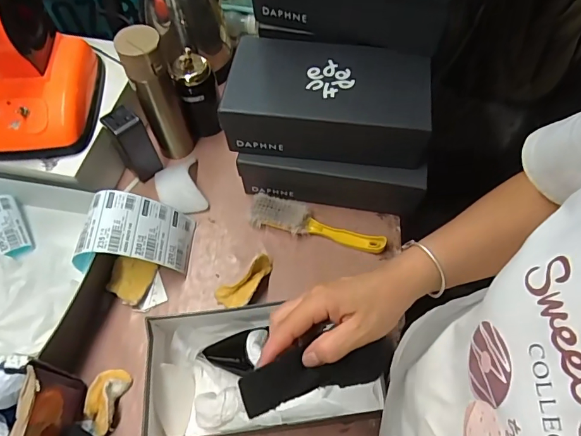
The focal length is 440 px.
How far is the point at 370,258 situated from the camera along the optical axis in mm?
702

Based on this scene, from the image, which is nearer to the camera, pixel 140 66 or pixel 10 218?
pixel 140 66

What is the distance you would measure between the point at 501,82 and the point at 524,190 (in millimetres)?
661

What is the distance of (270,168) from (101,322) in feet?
1.151

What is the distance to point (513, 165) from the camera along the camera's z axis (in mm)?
1198

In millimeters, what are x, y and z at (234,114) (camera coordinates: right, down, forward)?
(-78, -145, 618)

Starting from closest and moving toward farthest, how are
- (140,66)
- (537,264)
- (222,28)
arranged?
(537,264), (140,66), (222,28)

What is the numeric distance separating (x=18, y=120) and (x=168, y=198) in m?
0.238

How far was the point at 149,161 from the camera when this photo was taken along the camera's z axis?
2.468ft

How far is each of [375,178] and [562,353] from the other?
1.460ft

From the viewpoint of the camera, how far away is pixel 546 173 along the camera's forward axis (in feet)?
1.163

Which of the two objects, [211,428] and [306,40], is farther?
[306,40]

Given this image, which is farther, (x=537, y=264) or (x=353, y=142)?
(x=353, y=142)

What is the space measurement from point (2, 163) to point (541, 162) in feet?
2.322

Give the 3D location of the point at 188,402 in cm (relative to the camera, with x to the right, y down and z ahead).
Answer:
(-13.9, 25.3, 59.7)

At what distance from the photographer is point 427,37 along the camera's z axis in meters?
0.644

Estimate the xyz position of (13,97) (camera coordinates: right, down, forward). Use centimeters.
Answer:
(-39.7, -17.3, 63.8)

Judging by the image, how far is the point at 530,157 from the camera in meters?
0.374

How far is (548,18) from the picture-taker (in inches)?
31.96

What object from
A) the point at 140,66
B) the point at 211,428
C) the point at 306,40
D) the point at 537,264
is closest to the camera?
the point at 537,264

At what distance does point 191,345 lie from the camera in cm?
62.2

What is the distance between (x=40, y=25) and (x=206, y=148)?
30.5cm

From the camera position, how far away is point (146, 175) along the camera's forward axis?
0.772m
